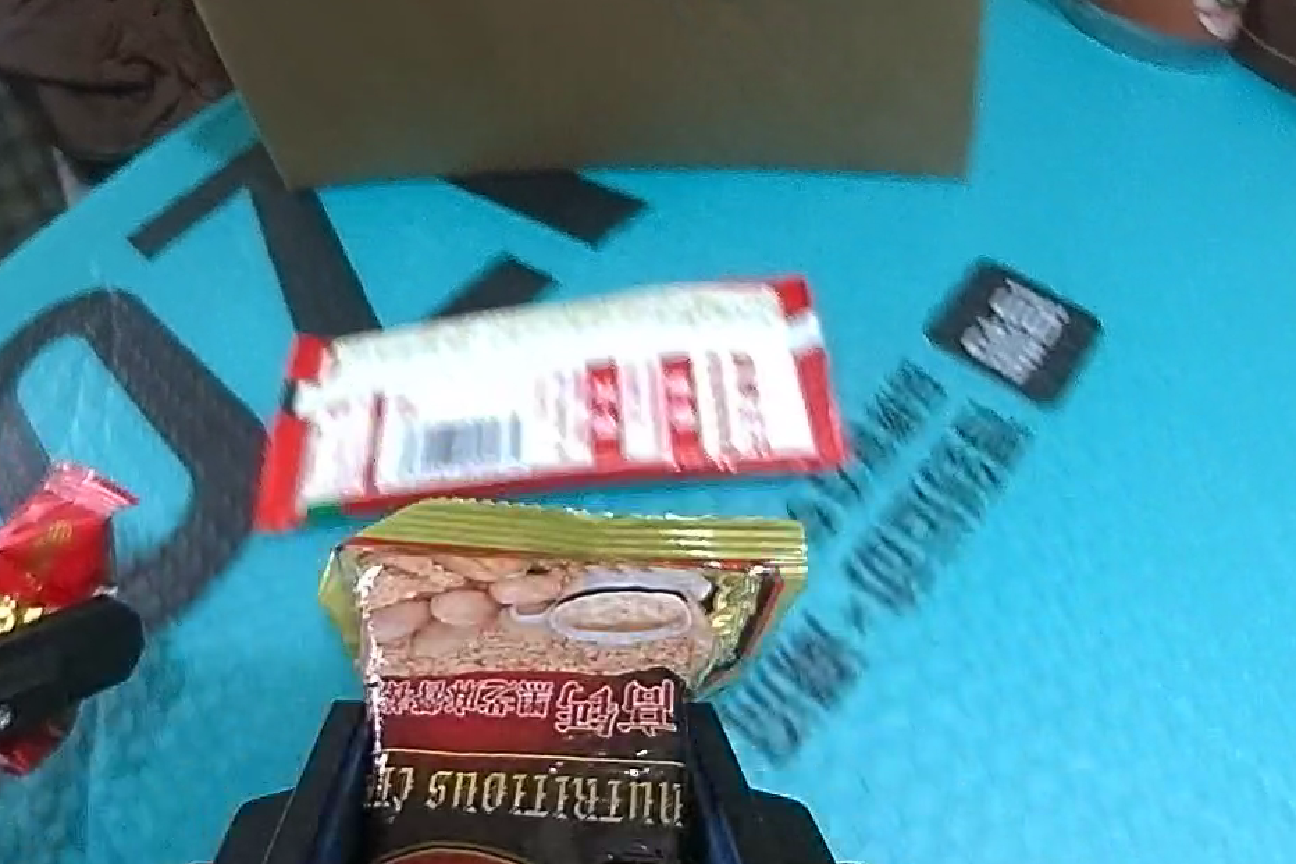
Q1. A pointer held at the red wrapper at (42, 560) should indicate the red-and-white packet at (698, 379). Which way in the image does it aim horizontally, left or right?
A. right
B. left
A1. A

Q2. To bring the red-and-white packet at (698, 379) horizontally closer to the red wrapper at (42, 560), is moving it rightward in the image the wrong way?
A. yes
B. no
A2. A

